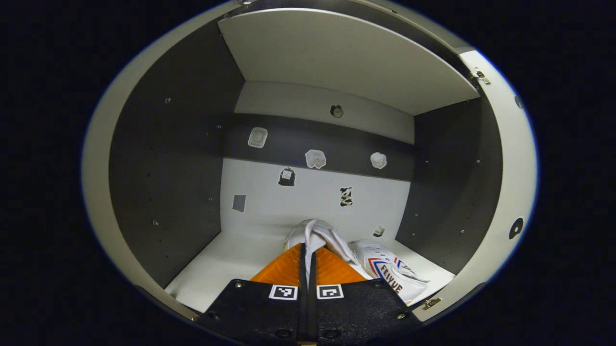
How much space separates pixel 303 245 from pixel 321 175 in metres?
0.201

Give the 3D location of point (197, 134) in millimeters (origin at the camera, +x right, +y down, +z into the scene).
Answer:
(-168, -69, 183)

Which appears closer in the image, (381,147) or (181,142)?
(181,142)

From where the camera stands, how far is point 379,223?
13.21 inches

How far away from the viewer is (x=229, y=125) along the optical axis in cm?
28.7

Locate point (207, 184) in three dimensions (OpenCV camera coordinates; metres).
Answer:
(-0.186, 0.022, 0.243)

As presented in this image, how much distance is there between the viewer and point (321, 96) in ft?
0.986

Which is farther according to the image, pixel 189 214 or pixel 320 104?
pixel 320 104

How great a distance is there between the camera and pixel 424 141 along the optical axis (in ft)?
1.000

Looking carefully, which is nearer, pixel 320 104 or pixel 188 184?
pixel 188 184

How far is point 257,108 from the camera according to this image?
11.46 inches

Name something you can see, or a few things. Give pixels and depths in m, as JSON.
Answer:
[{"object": "shoe cabinet", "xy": [346, 62], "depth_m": 0.206}, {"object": "white shelf", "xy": [226, 262], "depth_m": 0.199}]

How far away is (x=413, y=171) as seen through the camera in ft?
1.097

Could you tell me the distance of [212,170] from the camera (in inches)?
10.08

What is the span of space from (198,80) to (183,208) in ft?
0.687

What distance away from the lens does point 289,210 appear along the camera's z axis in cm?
31.2

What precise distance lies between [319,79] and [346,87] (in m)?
0.068

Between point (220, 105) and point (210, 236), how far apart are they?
29.9 cm
